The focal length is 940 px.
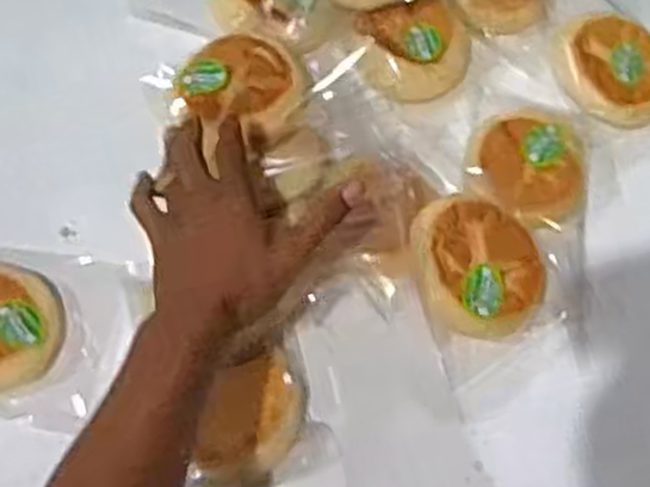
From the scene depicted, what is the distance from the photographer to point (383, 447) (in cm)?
66.1

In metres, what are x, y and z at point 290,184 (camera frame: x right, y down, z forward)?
(-0.025, -0.044, 0.701)

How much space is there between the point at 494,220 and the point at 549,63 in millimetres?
174

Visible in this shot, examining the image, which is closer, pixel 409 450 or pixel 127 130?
pixel 409 450

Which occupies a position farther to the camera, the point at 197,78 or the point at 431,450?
the point at 197,78

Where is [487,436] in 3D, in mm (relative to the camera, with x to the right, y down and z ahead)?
(114, 135, 655)

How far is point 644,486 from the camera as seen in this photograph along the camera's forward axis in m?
0.642

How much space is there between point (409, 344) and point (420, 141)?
169 millimetres

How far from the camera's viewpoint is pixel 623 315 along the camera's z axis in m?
0.691

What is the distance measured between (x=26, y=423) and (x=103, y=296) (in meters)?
0.098

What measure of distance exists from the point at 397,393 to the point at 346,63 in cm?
26.2

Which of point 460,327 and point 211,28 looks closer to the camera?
point 460,327

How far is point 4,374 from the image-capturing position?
0.668m

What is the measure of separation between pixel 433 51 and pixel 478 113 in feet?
0.203

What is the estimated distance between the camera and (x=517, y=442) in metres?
0.651

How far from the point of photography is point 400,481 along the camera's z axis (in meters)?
0.653

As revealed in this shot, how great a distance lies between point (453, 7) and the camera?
0.757 m

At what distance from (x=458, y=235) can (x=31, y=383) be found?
0.312m

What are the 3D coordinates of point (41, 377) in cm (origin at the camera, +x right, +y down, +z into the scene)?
(-19.5, 9.2, 67.6)

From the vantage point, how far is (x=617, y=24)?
0.740 meters

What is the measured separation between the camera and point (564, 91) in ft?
2.457
